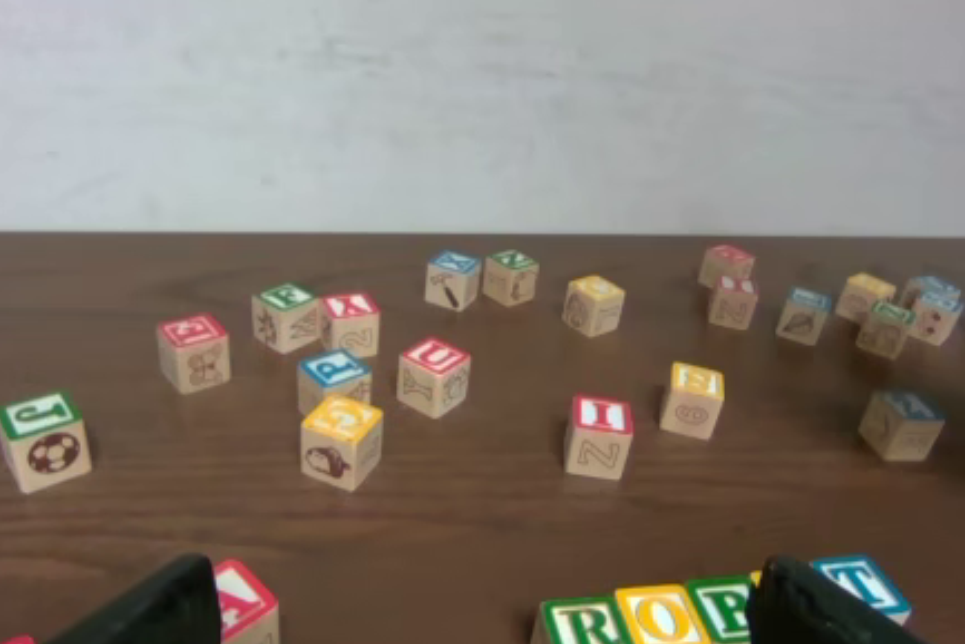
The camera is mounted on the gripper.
What is the Euclidean distance from the gripper fingertips to the block at <41, 424>? In centimeters, please. Round it.
30 cm
How far should the end effector advance along its axis to be level with the cube at <433, 386>? In centimeters, please. Round it.
27 cm
Am I to the right of the cube at <433, 386>, meaning I should slide left? (yes/no)
yes
